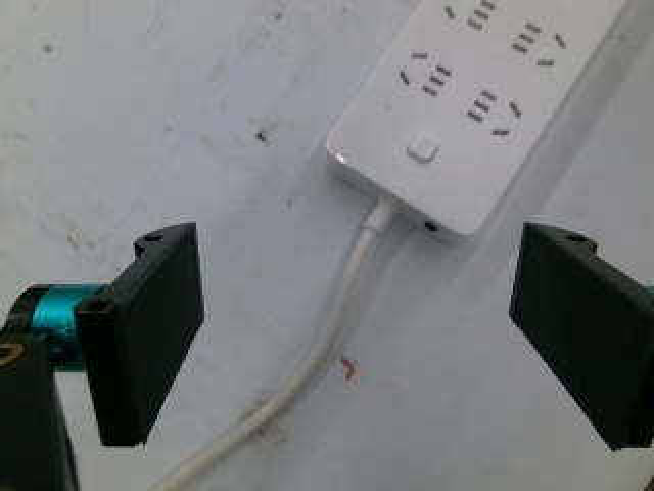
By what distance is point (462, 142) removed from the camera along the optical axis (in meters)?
0.215

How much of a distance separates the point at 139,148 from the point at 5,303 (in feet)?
0.392

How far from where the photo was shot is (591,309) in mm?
83

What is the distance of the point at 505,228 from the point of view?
0.770 ft

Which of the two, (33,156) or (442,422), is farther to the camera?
(33,156)

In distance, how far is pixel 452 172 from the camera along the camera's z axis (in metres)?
0.213

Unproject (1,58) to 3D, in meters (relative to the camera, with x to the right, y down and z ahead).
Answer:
(-0.209, -0.120, 0.278)

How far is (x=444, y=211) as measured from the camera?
0.689ft

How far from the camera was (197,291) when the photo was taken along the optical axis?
0.373 feet

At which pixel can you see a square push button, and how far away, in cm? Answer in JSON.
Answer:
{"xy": [422, 148], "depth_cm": 21.5}

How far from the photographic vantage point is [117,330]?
0.236ft

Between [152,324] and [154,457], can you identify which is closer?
[152,324]

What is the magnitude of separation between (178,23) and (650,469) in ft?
1.151

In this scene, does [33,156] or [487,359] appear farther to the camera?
[33,156]

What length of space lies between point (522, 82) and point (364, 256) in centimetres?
11.4

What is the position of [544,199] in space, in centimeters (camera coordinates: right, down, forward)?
(11.5, -2.4, 23.5)

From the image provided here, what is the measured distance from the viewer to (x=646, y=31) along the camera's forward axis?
0.801 ft

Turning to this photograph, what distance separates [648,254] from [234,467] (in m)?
0.239
